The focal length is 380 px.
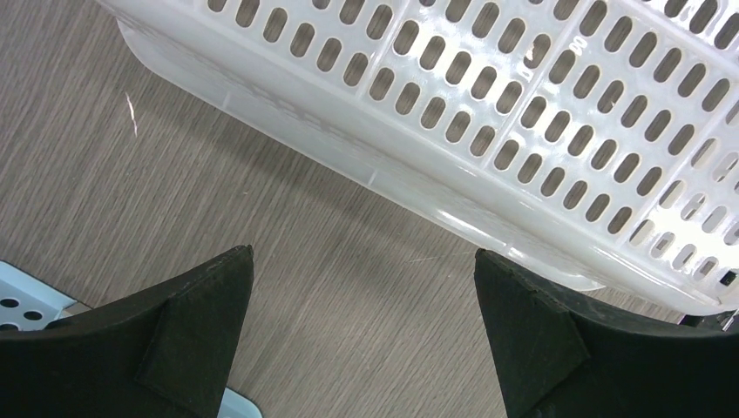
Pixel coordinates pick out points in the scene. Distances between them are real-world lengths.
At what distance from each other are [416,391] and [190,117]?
22.7cm

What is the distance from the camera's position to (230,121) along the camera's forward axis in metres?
0.23

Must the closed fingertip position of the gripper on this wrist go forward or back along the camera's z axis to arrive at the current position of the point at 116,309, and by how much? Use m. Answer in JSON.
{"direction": "back", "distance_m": 0.064}

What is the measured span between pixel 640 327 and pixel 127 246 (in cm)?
25.8

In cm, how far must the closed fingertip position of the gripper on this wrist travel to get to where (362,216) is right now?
8.7

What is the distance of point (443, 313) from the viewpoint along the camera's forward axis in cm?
24.6

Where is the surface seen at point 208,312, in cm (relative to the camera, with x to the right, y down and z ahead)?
(-4.7, 2.9, 10.9)

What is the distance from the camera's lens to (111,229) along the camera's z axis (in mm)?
230

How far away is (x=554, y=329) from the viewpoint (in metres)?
0.09

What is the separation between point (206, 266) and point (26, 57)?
0.20 metres

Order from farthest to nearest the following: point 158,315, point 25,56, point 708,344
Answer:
1. point 25,56
2. point 158,315
3. point 708,344

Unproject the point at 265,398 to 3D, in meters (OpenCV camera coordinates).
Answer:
(-0.069, 0.125, 0.250)

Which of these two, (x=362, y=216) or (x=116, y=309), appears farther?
(x=362, y=216)

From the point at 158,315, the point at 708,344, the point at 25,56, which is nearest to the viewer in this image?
the point at 708,344

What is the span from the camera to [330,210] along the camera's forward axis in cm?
23.4

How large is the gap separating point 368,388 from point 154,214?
0.581 ft

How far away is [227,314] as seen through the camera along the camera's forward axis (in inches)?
4.85

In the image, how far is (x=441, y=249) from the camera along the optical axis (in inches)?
9.47

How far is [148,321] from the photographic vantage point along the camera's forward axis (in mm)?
80

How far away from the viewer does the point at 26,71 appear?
21.6 cm

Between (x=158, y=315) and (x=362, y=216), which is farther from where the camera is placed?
(x=362, y=216)

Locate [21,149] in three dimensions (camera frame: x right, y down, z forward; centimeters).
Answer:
(-20.7, -3.7, 22.2)

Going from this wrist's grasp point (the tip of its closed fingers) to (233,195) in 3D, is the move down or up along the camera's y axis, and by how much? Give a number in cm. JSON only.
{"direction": "up", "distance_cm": 2.8}

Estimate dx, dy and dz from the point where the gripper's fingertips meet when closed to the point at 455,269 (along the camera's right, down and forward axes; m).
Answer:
(0.058, 0.020, 0.093)

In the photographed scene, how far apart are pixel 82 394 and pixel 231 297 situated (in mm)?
65

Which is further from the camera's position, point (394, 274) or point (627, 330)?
point (394, 274)

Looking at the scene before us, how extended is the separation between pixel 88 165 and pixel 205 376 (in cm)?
18.5
